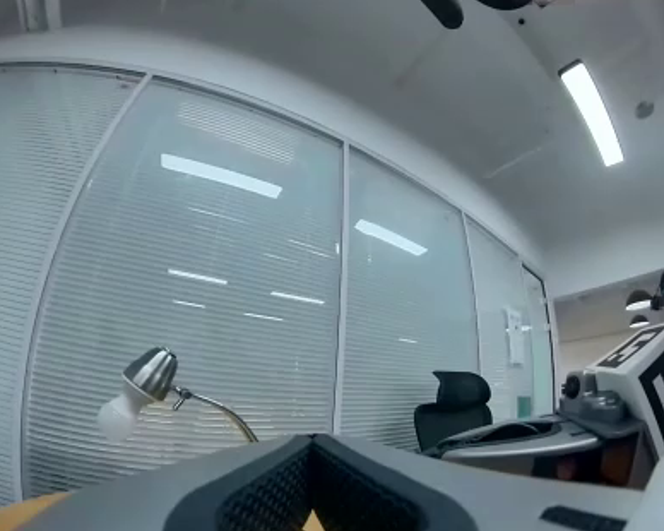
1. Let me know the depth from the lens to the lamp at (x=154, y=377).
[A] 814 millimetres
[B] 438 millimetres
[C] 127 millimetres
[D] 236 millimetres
D
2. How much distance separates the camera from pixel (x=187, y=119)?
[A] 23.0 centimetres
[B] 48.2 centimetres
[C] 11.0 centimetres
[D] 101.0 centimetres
D
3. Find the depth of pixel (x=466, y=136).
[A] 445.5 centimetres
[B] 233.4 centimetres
B
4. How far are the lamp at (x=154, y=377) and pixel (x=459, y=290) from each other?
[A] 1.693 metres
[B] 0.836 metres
A
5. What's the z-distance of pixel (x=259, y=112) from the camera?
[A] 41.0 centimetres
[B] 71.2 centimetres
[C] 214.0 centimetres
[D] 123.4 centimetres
D
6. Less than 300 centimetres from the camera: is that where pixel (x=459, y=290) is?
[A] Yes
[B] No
A
